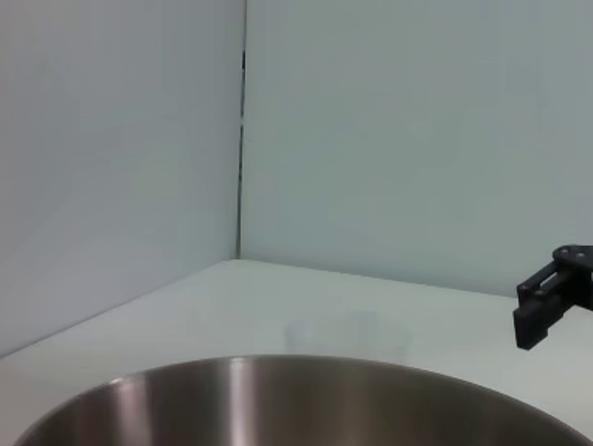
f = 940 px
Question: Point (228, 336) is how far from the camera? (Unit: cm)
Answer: The distance between the lens and point (228, 336) is 74.3 cm.

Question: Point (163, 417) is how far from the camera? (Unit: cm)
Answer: The distance between the lens and point (163, 417) is 41.1 cm.

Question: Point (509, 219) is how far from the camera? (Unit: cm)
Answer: The distance between the lens and point (509, 219) is 89.6 cm.

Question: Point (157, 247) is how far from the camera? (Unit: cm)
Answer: The distance between the lens and point (157, 247) is 85.9 cm.

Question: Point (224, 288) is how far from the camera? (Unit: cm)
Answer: The distance between the lens and point (224, 288) is 88.1 cm.

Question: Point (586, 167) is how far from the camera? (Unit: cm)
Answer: The distance between the lens and point (586, 167) is 86.2 cm.

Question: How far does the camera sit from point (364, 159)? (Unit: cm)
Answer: Relative to the camera, point (364, 159) sits at a depth of 94.1 cm.

